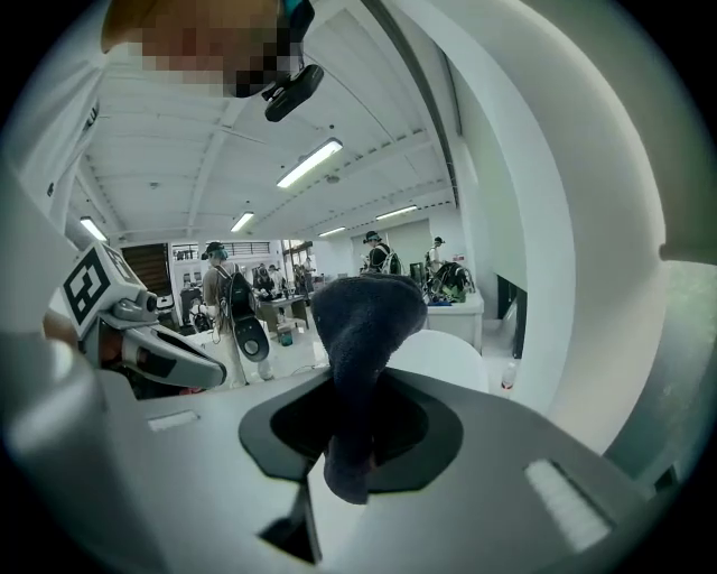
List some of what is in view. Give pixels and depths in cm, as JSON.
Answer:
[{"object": "cloth", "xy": [362, 335], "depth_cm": 8.0}]

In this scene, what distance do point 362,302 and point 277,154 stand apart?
275.8 centimetres

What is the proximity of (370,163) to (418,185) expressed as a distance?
1.701m

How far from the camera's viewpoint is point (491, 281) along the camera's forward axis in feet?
4.817

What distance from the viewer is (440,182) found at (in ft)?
10.593

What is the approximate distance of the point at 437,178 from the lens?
10.294 feet

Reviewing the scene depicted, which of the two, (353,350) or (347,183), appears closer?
(353,350)

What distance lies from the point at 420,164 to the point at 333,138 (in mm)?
1861

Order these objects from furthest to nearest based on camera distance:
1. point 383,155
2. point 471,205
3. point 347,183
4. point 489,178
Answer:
point 347,183, point 383,155, point 471,205, point 489,178

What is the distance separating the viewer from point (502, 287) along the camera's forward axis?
136.2 cm

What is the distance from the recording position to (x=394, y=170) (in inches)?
108.93

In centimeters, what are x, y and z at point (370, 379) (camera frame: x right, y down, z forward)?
(0.6, 4.6, 7.6)

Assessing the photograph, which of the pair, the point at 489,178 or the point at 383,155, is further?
the point at 383,155

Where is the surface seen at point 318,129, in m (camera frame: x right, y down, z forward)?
(-0.467, -1.864, 1.594)

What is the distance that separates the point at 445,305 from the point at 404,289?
4.271 feet

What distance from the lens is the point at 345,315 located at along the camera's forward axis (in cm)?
9.4

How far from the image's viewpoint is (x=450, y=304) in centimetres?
121.0

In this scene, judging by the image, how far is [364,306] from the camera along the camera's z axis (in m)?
0.090
